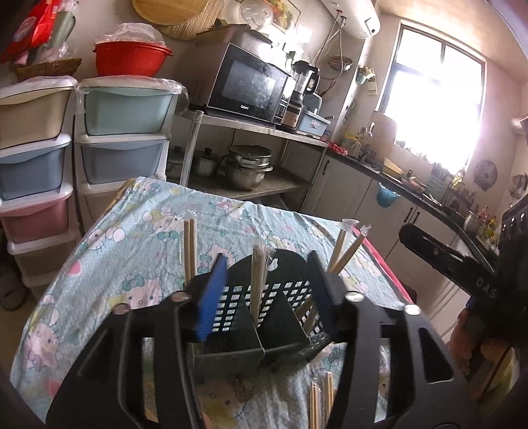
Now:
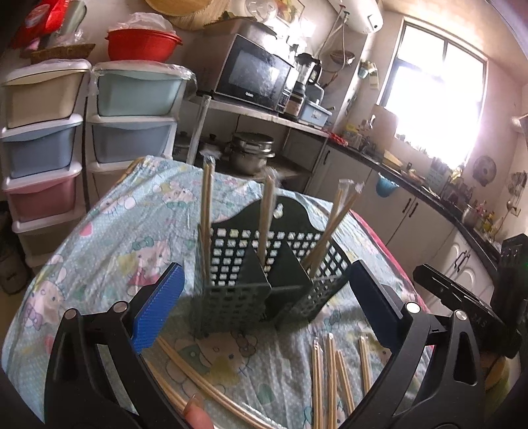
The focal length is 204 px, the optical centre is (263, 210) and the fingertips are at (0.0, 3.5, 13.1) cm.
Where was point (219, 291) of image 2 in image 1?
[209, 357]
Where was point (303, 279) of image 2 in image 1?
[299, 333]
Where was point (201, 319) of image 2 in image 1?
[195, 373]
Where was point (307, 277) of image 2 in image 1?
[303, 331]
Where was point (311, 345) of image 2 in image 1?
[309, 386]
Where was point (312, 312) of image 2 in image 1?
[310, 353]
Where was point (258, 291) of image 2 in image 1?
[251, 355]
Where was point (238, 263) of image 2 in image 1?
[231, 314]
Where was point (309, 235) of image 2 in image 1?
[307, 282]
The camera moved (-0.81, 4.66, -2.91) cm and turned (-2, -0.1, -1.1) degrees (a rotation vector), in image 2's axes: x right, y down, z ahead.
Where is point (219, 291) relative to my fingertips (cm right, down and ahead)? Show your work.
In image 1: (209, 357)
Lens distortion: too large to triangulate
Estimated depth ≈ 16.4 cm
Right of the camera ≈ -3.8 cm
Down from the camera ≈ 7.0 cm
Offset = (right, down, depth) - fingertips = (-3.8, 7.0, 16.4) - (0.0, 3.5, 13.1) = (-3.8, 3.5, 3.3) cm
Between the fingers? no
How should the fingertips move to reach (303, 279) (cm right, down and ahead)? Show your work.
In image 1: (299, 333)
Lens distortion: too large to triangulate
Estimated depth ≈ 21.0 cm
Right of the camera ≈ 4.4 cm
Down from the camera ≈ 7.5 cm
Offset = (right, down, depth) - fingertips = (4.4, 7.5, 21.0) - (0.0, 3.5, 13.1) = (4.4, 4.0, 7.9) cm
Between the fingers? no
